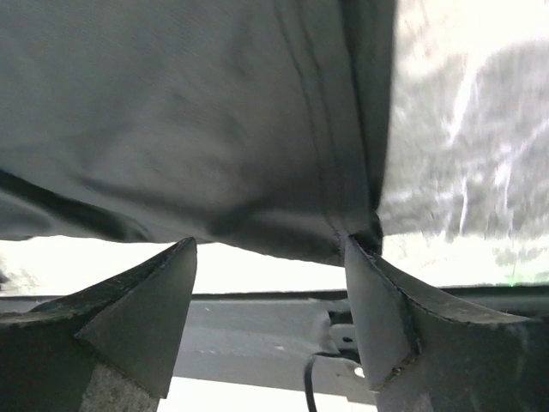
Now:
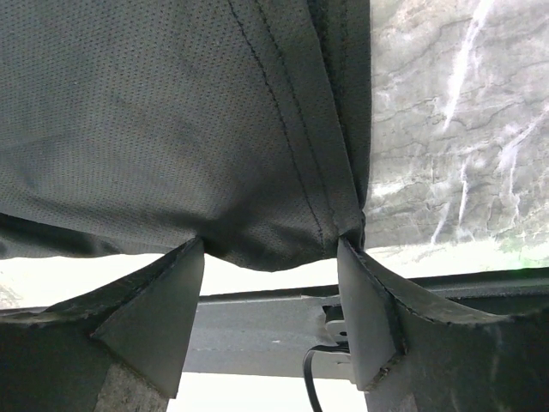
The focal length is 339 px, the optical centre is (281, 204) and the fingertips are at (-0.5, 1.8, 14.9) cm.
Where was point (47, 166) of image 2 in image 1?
[103, 151]
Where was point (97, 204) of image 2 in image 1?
[138, 190]
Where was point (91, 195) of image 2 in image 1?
[134, 181]
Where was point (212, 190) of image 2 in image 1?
[244, 184]
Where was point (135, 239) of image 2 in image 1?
[165, 226]
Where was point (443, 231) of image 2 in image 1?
[444, 240]
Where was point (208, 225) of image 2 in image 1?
[233, 217]
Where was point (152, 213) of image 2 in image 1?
[184, 202]
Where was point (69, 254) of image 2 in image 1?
[102, 237]
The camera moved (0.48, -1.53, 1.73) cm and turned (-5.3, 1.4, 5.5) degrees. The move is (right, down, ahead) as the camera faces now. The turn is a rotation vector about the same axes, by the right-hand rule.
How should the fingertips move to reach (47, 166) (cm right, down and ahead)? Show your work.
Same point in image 1: (103, 151)
Lens distortion: small
Without the rotation = (103, 151) rotated by (5.3, -1.4, -5.5) degrees = (83, 136)
Shift in x = 83 - 47 = 36 px
Pixels from centre = 83 - 281 = -198 px
Depth = (focal length · move right - pixels from centre · move ahead) / shift = (339 · 0.48 - (-198) · 1.73) / 36 = (162.72 - (-342.54)) / 36 = 505.26 / 36 = 14.0 cm
Right of the camera ≈ -9.8 cm
Down from the camera ≈ -1.6 cm
Offset = (right, down, depth) - fingertips = (-9.8, -1.6, 14.0) - (-0.5, 1.8, 14.9) = (-9.3, -3.4, -0.9) cm
If I closed now, would that point be between the fingertips? no
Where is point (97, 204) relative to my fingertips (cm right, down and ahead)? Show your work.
Same point in image 1: (138, 190)
Lens distortion: small
Without the rotation = (138, 190) rotated by (5.3, -1.4, -5.5) degrees = (125, 173)
Shift in y = 173 - 204 = -31 px
Pixels from centre = 173 - 204 = -31 px
Depth = (focal length · move down - pixels from centre · move ahead) / shift = (339 · (-1.53) - (-31) · 1.73) / (-31) = (-518.67 - (-53.63)) / (-31) = -465.04 / (-31) = 15.0 cm
Right of the camera = (x - centre x) · depth / focal length = (97 - 281) · 15.0 / 339 = -8.1 cm
Down from the camera = (y - centre y) · depth / focal length = (204 - 204) · 15.0 / 339 = 0.0 cm
Offset = (right, down, depth) - fingertips = (-8.1, 0.0, 15.0) - (-0.5, 1.8, 14.9) = (-7.6, -1.8, 0.1) cm
If I closed now, would that point be between the fingertips? no
